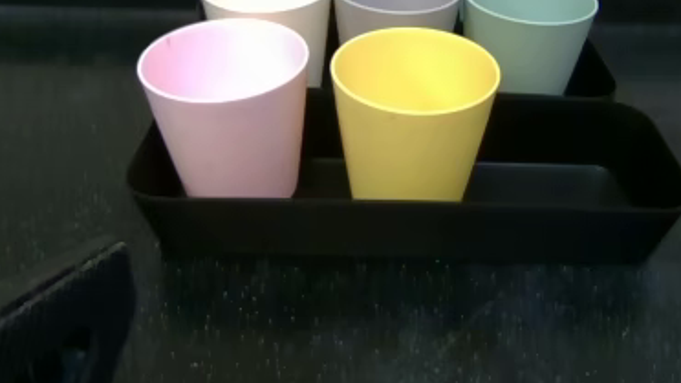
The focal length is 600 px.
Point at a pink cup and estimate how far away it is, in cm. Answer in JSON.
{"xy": [224, 110], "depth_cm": 24.5}
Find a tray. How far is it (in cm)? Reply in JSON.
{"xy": [416, 224], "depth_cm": 26.5}
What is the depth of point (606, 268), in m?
0.282
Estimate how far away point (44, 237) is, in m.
0.287
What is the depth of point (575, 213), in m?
0.257
